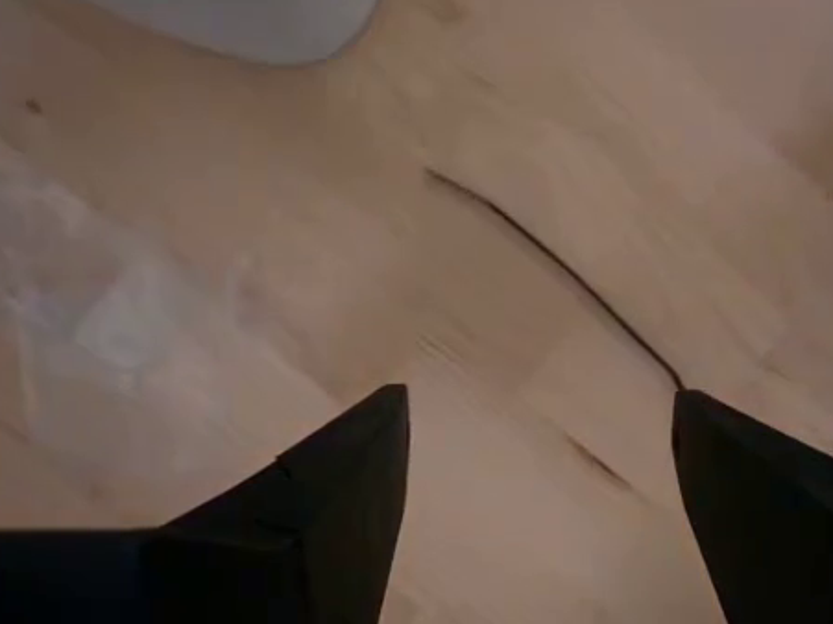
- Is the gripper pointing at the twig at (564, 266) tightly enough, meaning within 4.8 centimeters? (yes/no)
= Yes.
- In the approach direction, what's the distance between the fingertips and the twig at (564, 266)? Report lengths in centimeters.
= 12.9
